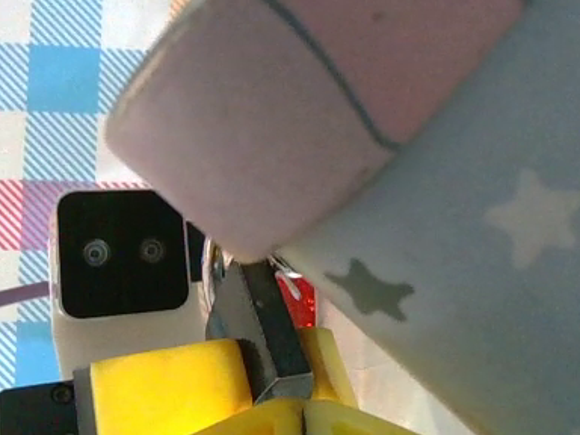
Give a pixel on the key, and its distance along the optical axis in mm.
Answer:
(266,320), 110 mm

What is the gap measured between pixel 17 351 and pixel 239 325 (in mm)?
695

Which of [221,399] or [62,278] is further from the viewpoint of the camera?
[62,278]

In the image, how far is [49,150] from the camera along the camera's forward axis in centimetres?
74.3

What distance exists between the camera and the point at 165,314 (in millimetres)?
199

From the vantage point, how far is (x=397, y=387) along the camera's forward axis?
374mm

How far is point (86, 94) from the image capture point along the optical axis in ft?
2.479

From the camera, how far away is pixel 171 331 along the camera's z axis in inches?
7.81

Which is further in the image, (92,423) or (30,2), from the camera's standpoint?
(30,2)

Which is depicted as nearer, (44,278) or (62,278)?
(62,278)

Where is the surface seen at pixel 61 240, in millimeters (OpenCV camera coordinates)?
(-72, 7, 186)

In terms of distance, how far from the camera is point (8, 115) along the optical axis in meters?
0.738

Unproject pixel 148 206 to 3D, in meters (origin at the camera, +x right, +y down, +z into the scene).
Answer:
(-0.048, -0.004, 0.201)

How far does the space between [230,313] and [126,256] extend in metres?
0.085

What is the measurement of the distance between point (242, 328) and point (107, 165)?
682mm

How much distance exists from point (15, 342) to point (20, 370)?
0.114 feet

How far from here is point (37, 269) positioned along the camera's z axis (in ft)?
2.398

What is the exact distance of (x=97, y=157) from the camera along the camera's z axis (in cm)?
75.2
